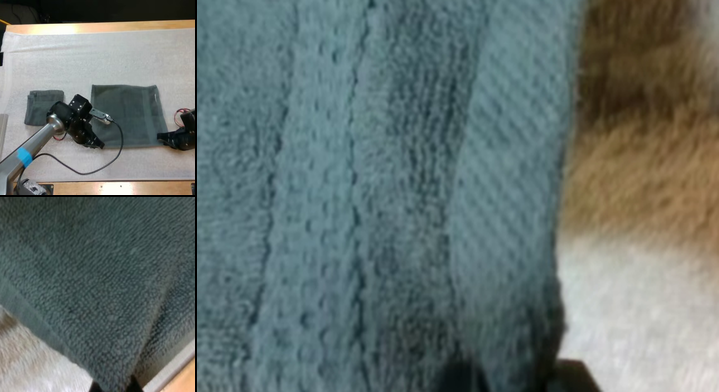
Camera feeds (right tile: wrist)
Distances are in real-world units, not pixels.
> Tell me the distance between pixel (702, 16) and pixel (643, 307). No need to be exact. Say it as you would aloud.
three inches
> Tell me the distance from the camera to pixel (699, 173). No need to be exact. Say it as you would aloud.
seven inches
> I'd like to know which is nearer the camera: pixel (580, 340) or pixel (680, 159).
pixel (680, 159)
